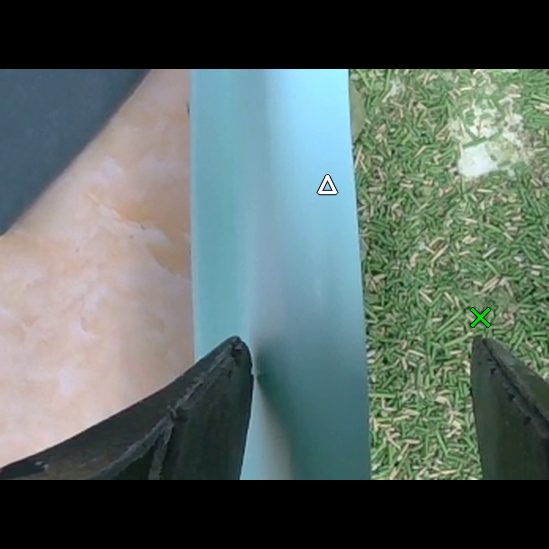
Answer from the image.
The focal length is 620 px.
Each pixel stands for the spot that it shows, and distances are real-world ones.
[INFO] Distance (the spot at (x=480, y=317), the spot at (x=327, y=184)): 165 millimetres
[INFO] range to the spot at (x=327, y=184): 121 millimetres
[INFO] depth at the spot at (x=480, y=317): 261 millimetres
